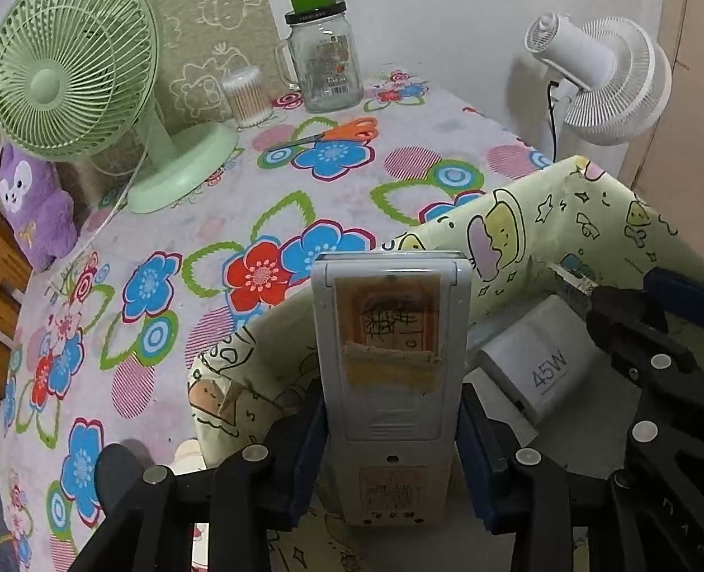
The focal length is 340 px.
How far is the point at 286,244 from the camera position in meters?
0.270

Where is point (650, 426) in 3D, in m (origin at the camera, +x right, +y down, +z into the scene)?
(0.071, 0.033, 0.054)

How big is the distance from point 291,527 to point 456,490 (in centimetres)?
10.9

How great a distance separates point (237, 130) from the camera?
0.427 metres

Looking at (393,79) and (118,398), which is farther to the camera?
(393,79)

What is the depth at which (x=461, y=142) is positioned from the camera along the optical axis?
12.14 inches

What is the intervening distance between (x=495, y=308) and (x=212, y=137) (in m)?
0.395

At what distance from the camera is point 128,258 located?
0.320 meters

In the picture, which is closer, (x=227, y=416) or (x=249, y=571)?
(x=249, y=571)

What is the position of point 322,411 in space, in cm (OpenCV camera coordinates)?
(-1.0, 3.9, 10.2)

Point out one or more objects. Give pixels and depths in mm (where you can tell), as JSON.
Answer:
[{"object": "box", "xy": [504, 240], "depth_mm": 135}, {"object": "glass jar", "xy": [328, 61]}, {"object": "purple plush", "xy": [32, 201]}, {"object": "worktop", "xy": [174, 223], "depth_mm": 330}, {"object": "green fan", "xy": [85, 78]}, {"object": "white charger", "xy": [541, 363], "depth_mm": 140}]

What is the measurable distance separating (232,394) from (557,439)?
153mm

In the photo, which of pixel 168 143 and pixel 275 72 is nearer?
pixel 168 143

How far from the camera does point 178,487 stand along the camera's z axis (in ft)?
0.224

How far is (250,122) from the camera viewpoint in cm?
42.5

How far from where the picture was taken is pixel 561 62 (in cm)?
41.2

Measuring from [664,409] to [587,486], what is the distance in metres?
0.030

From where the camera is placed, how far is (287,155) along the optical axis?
0.353 meters
